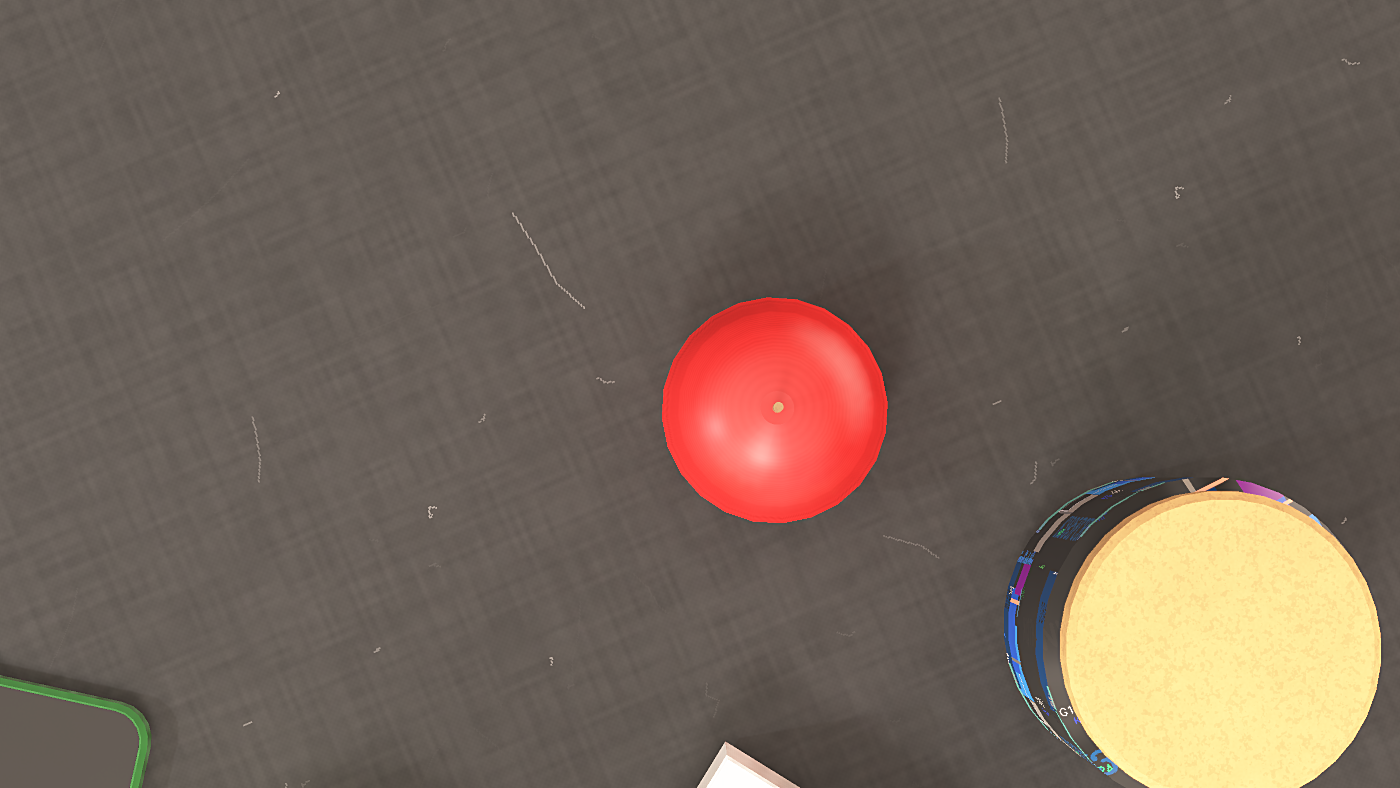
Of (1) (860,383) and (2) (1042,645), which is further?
(1) (860,383)

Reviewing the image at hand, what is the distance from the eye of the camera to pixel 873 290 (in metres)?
0.739

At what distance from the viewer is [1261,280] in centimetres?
74.0

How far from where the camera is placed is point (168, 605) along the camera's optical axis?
2.417 ft

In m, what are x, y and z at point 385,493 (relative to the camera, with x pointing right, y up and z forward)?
(-0.087, -0.028, 0.738)

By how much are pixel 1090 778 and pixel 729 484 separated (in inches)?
5.40

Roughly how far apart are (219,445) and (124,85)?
10.4 cm

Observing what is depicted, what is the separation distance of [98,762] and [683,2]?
0.264m

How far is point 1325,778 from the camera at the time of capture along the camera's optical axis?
735mm

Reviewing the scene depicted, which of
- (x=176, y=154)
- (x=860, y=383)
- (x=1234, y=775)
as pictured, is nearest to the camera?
(x=1234, y=775)

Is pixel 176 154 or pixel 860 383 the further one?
pixel 176 154

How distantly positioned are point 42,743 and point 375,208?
17.3 cm

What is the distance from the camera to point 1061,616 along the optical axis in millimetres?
644

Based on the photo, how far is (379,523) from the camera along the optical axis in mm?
738

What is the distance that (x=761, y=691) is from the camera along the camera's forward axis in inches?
28.98

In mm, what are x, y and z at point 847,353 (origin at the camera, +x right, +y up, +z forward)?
(38, 11, 693)

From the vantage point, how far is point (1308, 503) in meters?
0.738

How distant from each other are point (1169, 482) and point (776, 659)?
0.138 m

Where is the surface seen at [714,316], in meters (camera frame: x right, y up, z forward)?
(0.004, 0.021, 0.706)

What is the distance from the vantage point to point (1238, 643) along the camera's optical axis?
2.058 feet

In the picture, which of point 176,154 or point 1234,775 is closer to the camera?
point 1234,775

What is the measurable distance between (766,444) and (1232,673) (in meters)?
0.133

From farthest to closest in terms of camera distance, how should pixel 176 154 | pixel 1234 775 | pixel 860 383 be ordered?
1. pixel 176 154
2. pixel 860 383
3. pixel 1234 775
